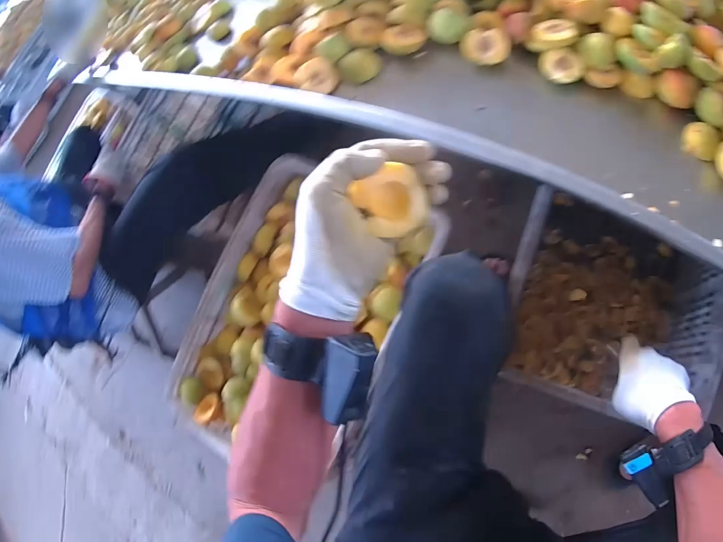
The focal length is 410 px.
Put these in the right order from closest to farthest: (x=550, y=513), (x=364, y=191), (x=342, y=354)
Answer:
(x=342, y=354) → (x=364, y=191) → (x=550, y=513)

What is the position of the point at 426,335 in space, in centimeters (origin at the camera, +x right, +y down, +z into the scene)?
(5.7, 5.7, 35.2)

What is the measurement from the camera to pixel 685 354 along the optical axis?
19.93 inches

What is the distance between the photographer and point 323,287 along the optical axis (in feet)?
0.93

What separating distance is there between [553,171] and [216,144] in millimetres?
638

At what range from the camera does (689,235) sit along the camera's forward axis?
0.33 metres

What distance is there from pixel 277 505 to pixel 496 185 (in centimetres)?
74.5

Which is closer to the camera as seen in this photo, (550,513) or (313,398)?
(313,398)

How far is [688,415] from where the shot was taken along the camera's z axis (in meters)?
0.28

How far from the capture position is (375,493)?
37.9 centimetres

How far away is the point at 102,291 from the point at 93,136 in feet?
1.74

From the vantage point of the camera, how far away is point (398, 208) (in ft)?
1.01

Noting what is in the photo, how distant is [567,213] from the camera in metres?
0.77

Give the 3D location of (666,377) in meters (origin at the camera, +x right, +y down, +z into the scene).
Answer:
(0.322, 0.107, 0.328)

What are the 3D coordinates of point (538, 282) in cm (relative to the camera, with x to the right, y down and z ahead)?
(34.5, 1.9, 73.8)

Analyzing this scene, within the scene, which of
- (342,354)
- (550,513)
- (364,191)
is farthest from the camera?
(550,513)

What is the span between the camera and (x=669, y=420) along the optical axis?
0.958 feet

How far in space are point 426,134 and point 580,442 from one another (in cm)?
66.3

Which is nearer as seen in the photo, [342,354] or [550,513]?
[342,354]

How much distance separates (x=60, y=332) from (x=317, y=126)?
74.7 cm

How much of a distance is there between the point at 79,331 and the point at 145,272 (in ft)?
0.74

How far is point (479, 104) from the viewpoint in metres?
0.49
